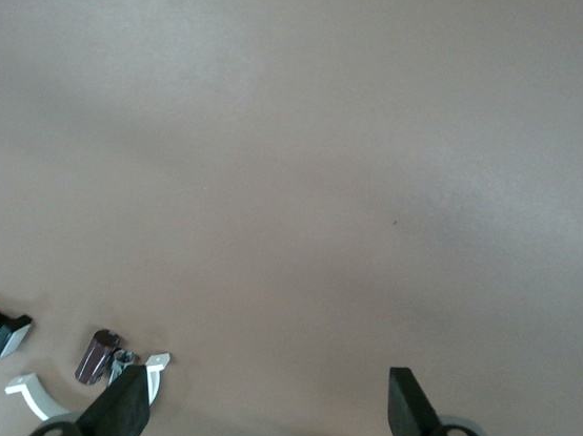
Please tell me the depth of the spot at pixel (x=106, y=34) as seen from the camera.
398 millimeters.

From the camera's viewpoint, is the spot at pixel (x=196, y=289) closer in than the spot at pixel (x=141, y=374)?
No.

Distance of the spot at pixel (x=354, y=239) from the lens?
445 millimeters.

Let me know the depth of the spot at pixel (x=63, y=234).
449 millimeters.

